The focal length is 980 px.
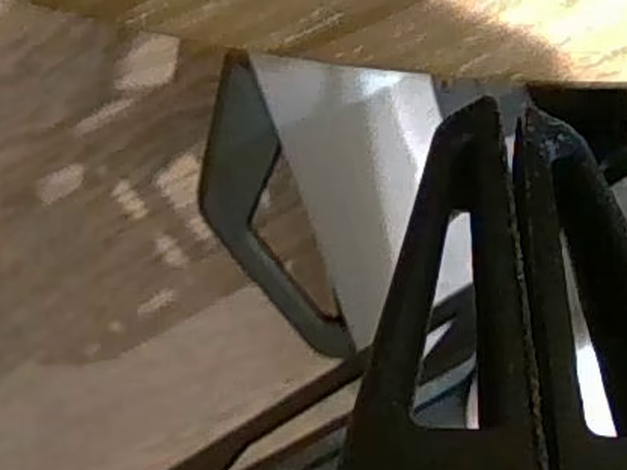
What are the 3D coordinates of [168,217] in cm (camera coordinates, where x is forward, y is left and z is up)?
(88.0, 12.5, 1.7)

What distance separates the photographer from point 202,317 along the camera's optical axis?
945 millimetres

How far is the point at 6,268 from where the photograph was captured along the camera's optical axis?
0.896 m

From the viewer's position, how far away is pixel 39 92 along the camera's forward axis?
0.807 metres

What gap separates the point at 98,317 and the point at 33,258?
0.082 m

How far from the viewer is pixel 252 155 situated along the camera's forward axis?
0.547 meters

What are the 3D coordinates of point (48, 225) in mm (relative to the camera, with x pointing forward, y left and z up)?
(874, 224, 11)

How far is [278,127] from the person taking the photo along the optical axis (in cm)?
52.9

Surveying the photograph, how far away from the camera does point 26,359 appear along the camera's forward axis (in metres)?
0.952

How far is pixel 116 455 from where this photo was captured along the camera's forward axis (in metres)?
1.027

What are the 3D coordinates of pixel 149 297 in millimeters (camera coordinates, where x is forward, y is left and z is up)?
(927, 147, -55)

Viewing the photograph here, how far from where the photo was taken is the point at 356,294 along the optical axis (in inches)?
22.09

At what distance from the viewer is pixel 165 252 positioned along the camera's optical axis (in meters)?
0.901
